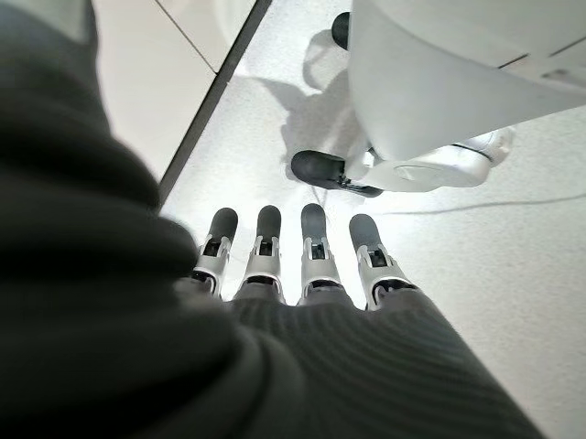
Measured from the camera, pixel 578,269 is 43.8 centimetres away.
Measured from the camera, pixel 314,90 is 50.7 centimetres away.
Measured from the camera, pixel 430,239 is 47.7 centimetres away.
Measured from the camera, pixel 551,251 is 44.5 centimetres away.
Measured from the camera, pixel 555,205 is 44.5 centimetres away.
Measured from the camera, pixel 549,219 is 44.6 centimetres away.
